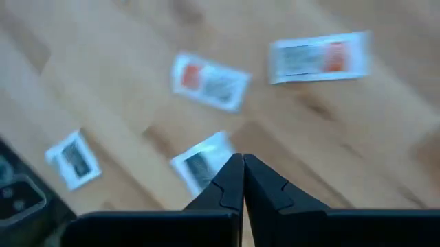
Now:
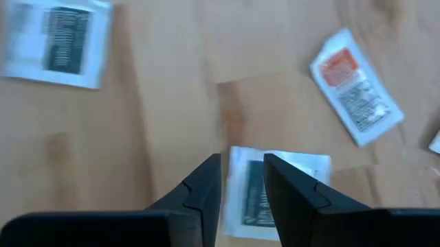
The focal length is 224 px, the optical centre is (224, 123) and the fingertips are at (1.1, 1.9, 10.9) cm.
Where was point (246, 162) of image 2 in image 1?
[184, 162]
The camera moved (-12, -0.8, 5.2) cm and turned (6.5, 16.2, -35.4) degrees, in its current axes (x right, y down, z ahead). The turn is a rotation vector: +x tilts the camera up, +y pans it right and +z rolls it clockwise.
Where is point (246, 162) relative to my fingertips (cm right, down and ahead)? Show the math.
In image 1: (184, 162)
Lens distortion: small
With the camera's turn undone = (184, 162) rotated by (-6.5, -16.2, 35.4) degrees = (89, 138)
Disparity in x = 89 - 246 = -157 px
Pixels from centre = 89 - 224 = -135 px
Depth = (focal length * move right - pixels from centre * move ahead) / disparity = (224 * (-12) - (-135) * 5.2) / (-157) = (-2688 - (-702)) / (-157) = -1986 / (-157) = 12.6 cm
Right of the camera = (x - centre x) * depth / focal length = (246 - 224) * 12.6 / 224 = 1.2 cm
Down from the camera = (y - centre y) * depth / focal length = (162 - 123) * 12.6 / 224 = 2.2 cm
Offset = (right, down, depth) - fingertips = (1.2, 2.2, 12.6) - (1.1, 1.9, 10.9) = (0.1, 0.3, 1.7) cm
If I closed now, would that point be between the fingertips? no
